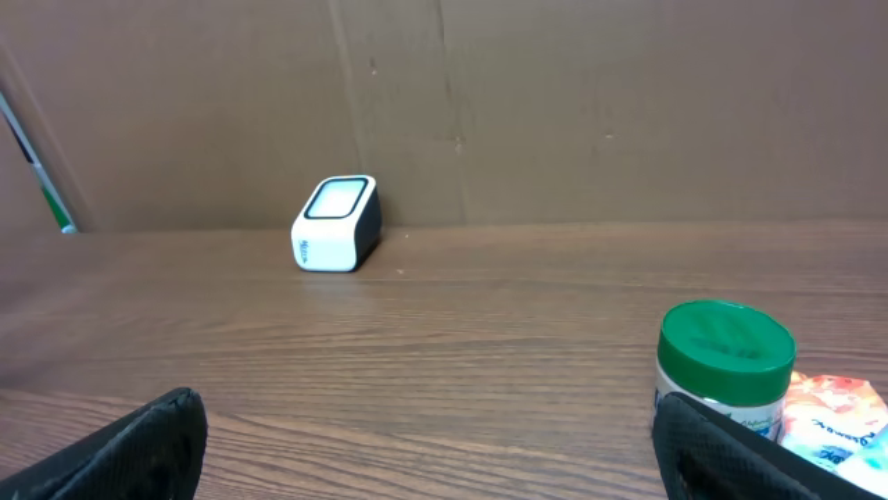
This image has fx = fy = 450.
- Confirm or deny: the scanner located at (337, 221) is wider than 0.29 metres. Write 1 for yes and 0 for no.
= 0
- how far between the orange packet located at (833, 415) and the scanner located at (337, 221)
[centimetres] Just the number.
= 48.3
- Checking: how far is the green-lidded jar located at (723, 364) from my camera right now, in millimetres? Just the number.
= 235
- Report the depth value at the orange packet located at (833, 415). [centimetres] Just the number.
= 25.4
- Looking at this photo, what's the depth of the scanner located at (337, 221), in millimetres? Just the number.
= 560
